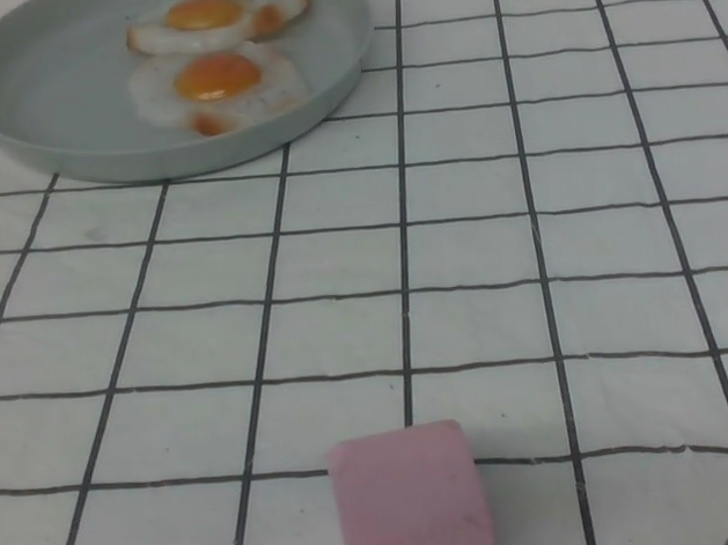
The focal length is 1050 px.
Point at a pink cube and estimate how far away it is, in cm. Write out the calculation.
Pixel: (407, 486)
Opposite edges: (344, 537), (488, 507)
Apparent size = √((488 - 344)² + (537 - 507)²) = 147 px
Physical size ≈ 3.5 cm
Depth = focal length · physical size / apparent size = 1050 · 3.5 / 147 = 25.0 cm
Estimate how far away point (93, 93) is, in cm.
48.3
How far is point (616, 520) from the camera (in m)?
0.28
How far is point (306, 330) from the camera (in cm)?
35.4
